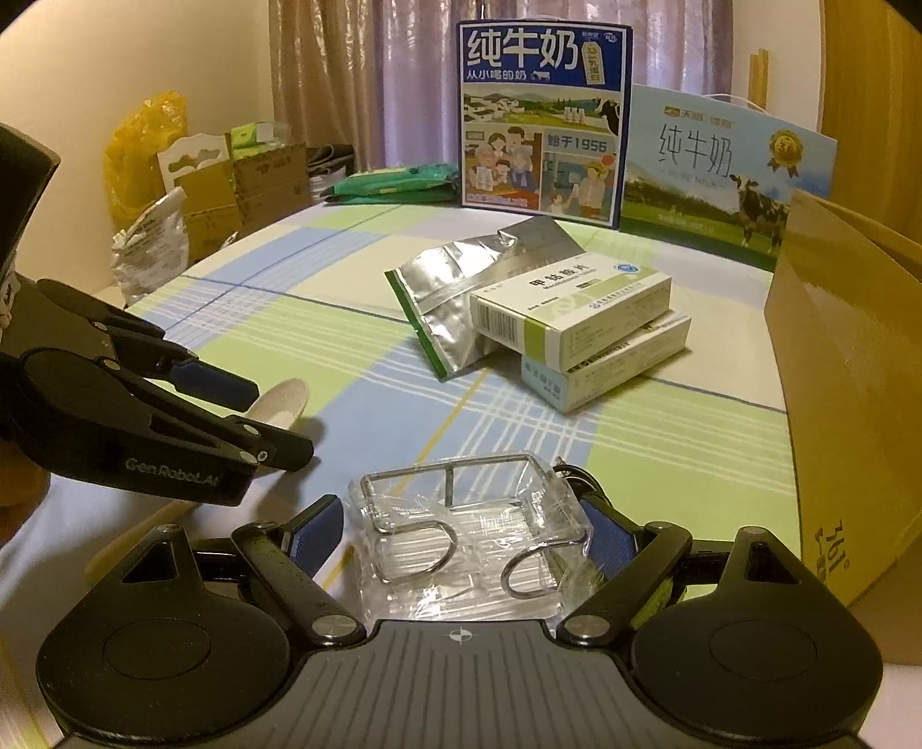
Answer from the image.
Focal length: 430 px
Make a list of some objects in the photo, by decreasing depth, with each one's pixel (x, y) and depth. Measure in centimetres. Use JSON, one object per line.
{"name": "green plastic packet", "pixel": [242, 136], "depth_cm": 113.5}
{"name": "white chair", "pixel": [186, 154], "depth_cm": 108.8}
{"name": "yellow plastic bag", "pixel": [133, 181], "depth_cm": 101.0}
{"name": "brown cardboard box", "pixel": [245, 196], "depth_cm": 99.9}
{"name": "clear plastic bag", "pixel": [146, 256], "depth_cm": 89.2}
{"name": "green plastic packet", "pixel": [435, 182], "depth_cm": 56.0}
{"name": "blue milk carton box", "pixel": [544, 106], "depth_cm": 44.0}
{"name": "blue milk carton box", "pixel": [705, 173], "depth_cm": 40.4}
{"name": "silver foil packet", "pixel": [433, 289], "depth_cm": 27.0}

